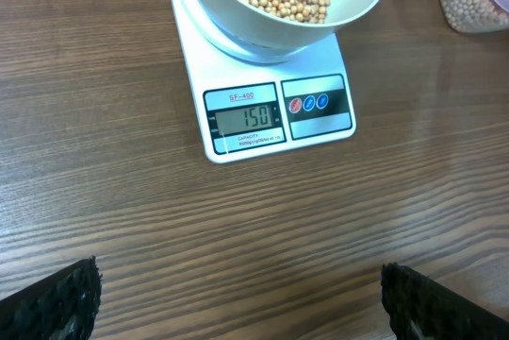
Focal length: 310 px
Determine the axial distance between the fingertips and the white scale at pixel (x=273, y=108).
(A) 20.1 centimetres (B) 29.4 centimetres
(A)
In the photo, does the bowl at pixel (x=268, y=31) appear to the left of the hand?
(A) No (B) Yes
(A)
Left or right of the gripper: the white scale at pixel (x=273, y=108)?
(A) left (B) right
(B)
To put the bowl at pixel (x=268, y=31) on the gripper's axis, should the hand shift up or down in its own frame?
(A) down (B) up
(B)
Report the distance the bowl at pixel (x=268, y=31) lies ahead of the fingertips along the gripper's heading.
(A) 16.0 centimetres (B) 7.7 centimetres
(A)
